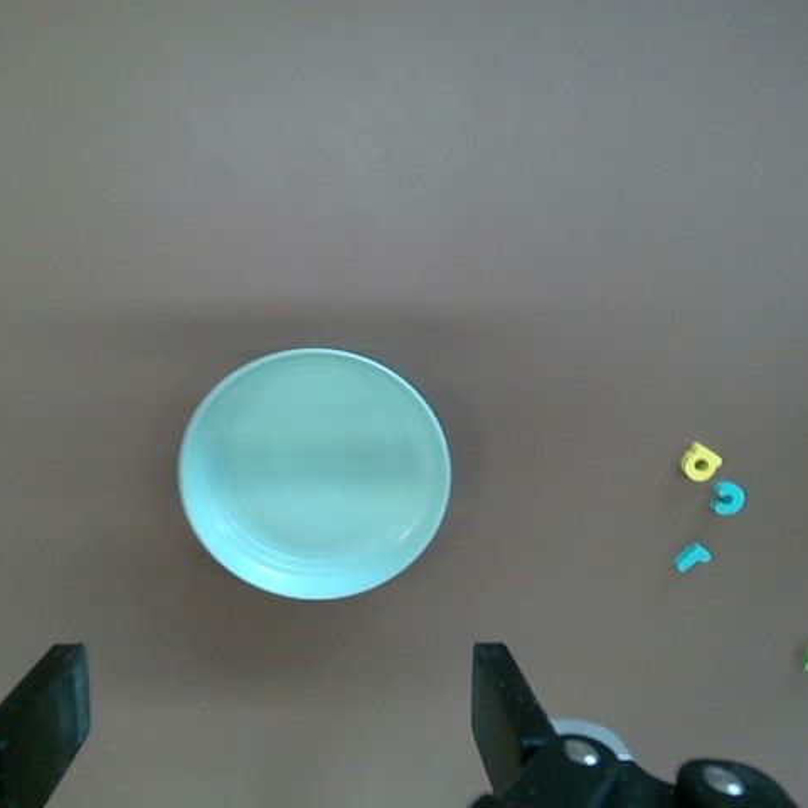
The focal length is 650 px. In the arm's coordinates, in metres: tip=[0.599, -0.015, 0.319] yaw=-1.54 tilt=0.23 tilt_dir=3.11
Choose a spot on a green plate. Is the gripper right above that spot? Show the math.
Green plate: at (315, 473)
Spot straight below the gripper: (314, 359)
Offset right in the image ≈ -0.001 m
Offset up in the image ≈ -0.091 m
Image right, in the arm's axes = (cos(yaw), sin(yaw)) = (cos(-1.54), sin(-1.54)) = (0.031, -1.000)
Image up, in the arm's axes = (-sin(yaw), cos(yaw)) = (1.000, 0.031)
Move = offset right × image right + offset up × image up = -0.001 × (0.031, -1.000) + (-0.091) × (1.000, 0.031) = (-0.091, -0.002) m
Target = tip + move = (0.599, -0.015) + (-0.091, -0.002) = (0.508, -0.017) m
Distance to move = √((-0.091)² + (-0.002)²) = 0.091 m
Lined up (within 0.02 m)? 0.091 ≥ 0.02, so no
